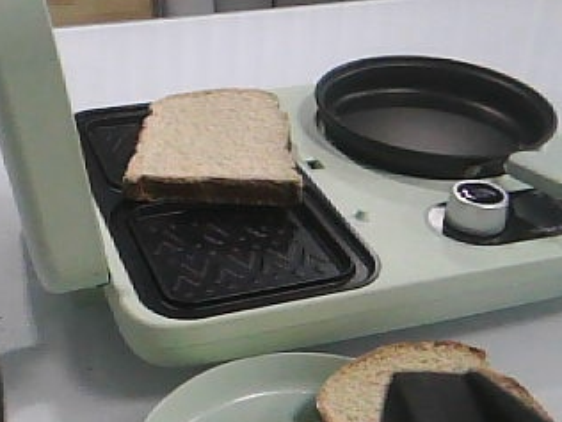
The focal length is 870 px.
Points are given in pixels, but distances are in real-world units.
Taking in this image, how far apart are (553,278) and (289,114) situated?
0.219 meters

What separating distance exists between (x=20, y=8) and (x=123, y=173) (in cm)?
23.6

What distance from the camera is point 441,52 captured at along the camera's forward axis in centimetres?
92.8

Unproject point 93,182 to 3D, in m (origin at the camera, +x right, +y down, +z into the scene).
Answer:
(-0.118, -0.018, 0.540)

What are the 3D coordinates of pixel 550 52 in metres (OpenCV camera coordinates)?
(0.277, -0.164, 0.944)

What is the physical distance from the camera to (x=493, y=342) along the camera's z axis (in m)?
0.530

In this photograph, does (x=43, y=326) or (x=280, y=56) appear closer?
(x=43, y=326)

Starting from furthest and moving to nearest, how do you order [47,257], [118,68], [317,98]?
[118,68] > [317,98] > [47,257]

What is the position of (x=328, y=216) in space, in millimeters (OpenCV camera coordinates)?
(28, 3, 523)

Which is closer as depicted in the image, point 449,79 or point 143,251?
point 143,251

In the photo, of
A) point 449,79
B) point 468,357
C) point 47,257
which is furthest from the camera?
point 449,79

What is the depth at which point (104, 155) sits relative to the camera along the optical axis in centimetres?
57.0

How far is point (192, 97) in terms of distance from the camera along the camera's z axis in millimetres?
618

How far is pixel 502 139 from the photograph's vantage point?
2.081 ft

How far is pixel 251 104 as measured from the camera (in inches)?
23.81

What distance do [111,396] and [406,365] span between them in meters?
0.155

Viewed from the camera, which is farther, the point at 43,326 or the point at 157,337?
the point at 43,326

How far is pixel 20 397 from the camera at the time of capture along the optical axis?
452 mm

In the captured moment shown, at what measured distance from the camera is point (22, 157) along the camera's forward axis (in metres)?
0.347

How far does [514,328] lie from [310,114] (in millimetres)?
207

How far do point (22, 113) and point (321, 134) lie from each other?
30.4 cm

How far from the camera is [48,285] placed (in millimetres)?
390

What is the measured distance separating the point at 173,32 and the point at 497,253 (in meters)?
0.535
